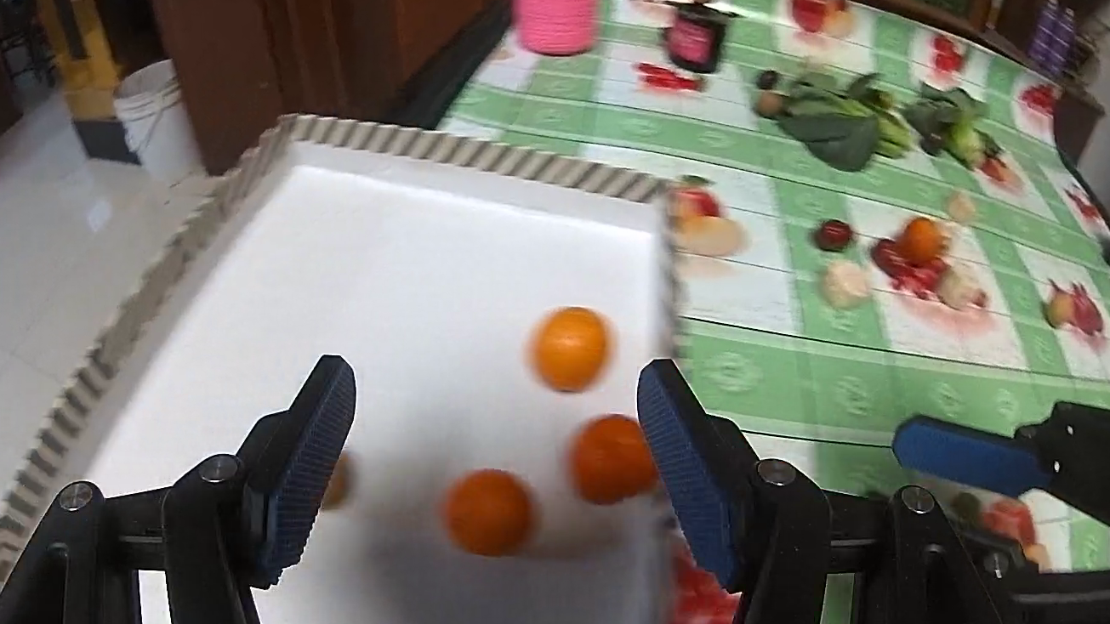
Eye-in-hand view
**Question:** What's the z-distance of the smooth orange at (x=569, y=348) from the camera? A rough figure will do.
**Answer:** 20 cm.

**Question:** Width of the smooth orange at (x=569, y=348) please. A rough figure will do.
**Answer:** 3 cm.

